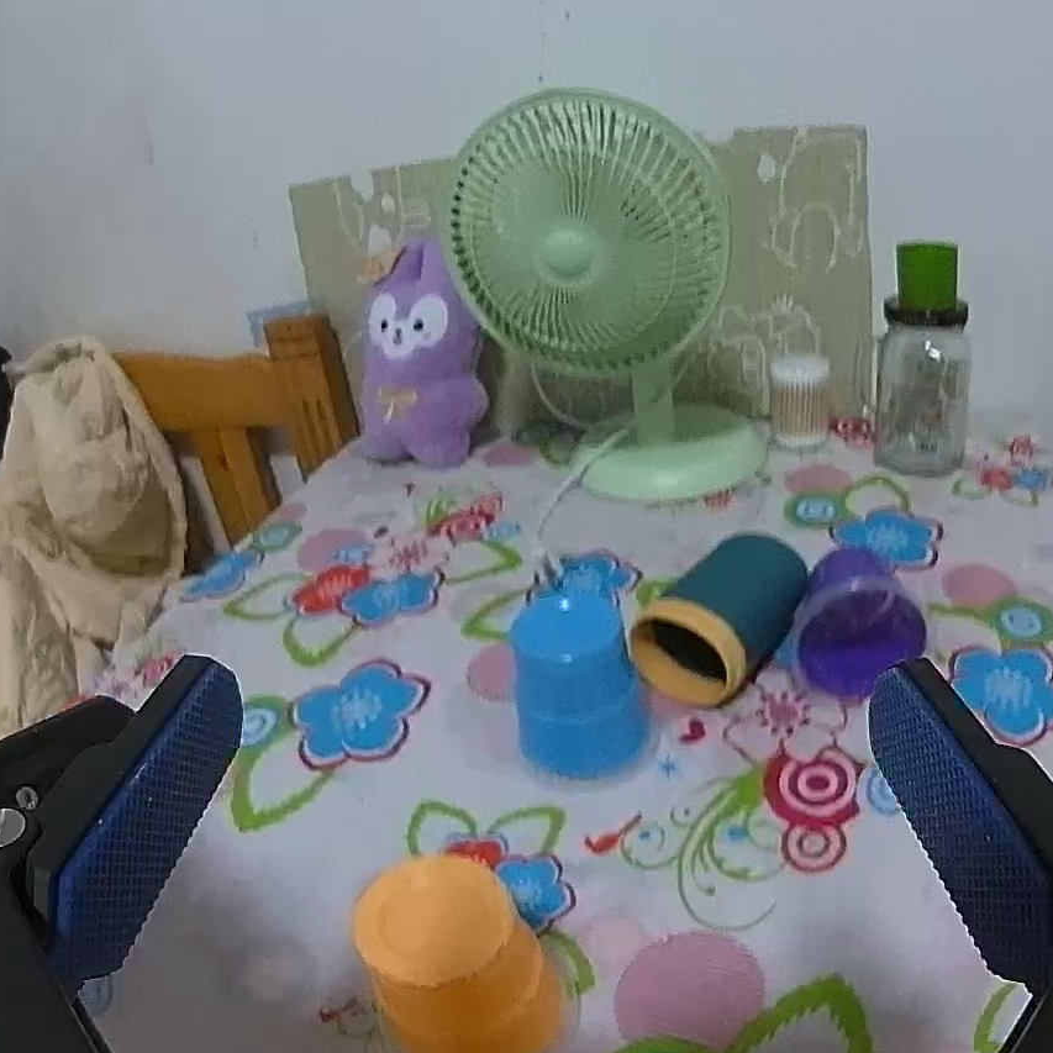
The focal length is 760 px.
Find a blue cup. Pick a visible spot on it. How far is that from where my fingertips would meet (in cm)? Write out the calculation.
Where the fingertips would meet: pixel (559, 656), depth: about 12.9 cm
Blue cup: pixel (583, 709), depth: about 33.4 cm
Ahead = object depth - fingertip depth = 33.4 - 12.9 = 20.5 cm
Right of the fingertips: about 1.3 cm
Down from the fingertips: about 8.4 cm
Total distance = sqrt(ahead^2 + right^2 + down^2) = sqrt(20.5^2 + 1.3^2 + 8.4^2) = 22.2 cm
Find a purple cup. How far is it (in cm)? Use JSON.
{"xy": [857, 625], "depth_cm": 37.0}
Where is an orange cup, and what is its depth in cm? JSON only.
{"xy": [467, 986], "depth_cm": 18.4}
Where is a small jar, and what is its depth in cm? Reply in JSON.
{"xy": [926, 346], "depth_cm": 54.7}
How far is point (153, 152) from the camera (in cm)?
78.6
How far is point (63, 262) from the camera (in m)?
0.88
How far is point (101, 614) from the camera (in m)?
0.69
